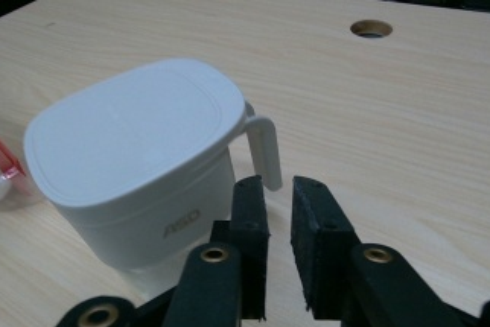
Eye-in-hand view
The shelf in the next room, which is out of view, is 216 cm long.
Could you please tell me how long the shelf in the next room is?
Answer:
The shelf in the next room is 216 cm long.
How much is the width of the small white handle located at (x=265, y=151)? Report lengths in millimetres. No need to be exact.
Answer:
16 mm.
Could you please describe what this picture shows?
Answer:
A white lidded container with a side handle stands on a pale wood-grain table that has a round hole in it, with the black jaws of a gripper in front and part of a red and clear item at the left edge.
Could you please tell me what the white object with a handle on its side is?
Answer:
A lidded plastic container
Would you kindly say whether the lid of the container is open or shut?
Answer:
It is shut
